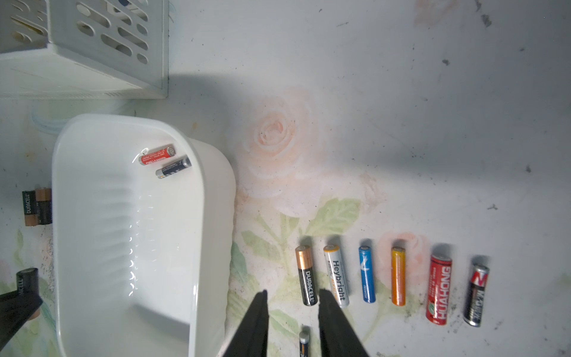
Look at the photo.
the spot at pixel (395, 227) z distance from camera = 0.167m
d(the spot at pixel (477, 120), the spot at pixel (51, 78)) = 0.368m
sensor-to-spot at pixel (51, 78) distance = 0.189m
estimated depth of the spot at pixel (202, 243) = 0.143m
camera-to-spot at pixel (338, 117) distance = 0.173m
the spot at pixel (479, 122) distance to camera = 0.147m
